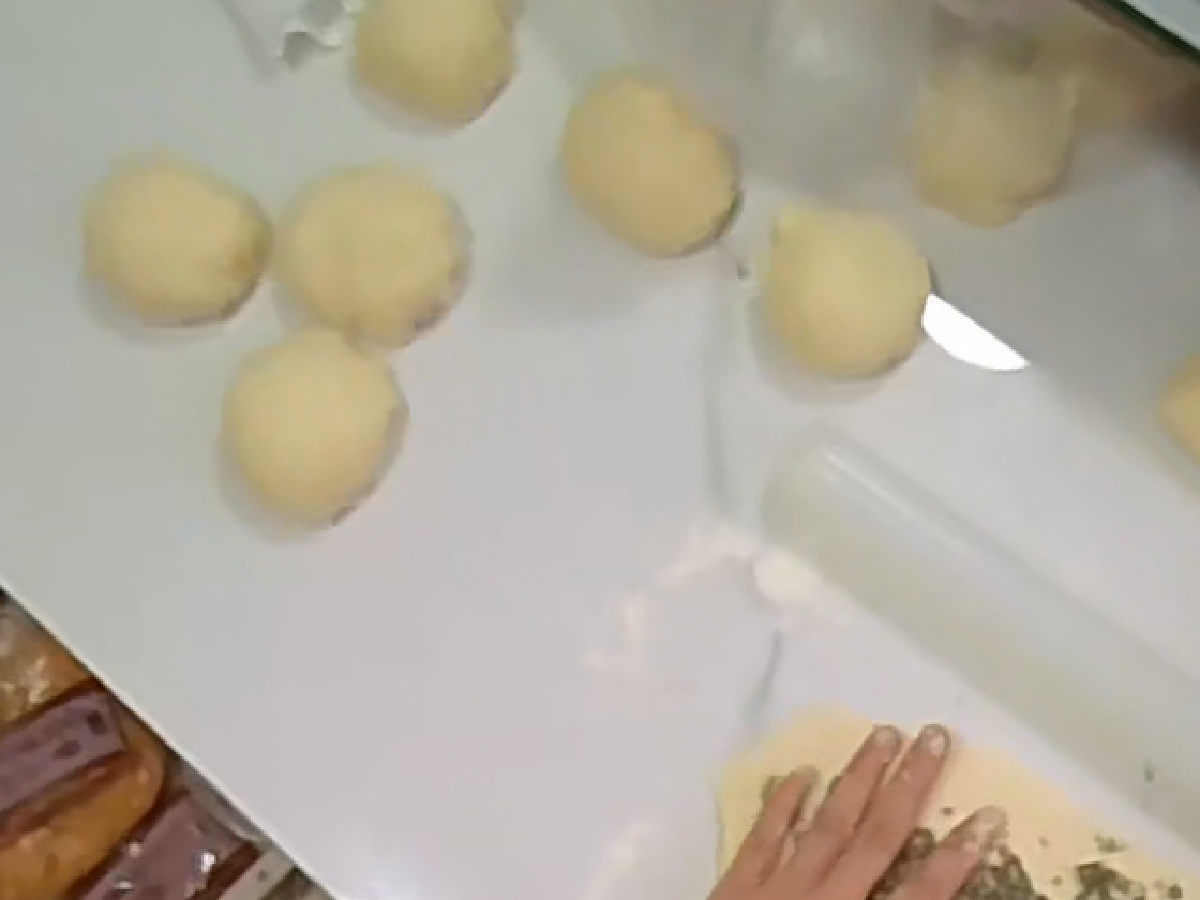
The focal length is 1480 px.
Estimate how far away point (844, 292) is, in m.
0.575
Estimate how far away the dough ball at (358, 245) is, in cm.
58.9
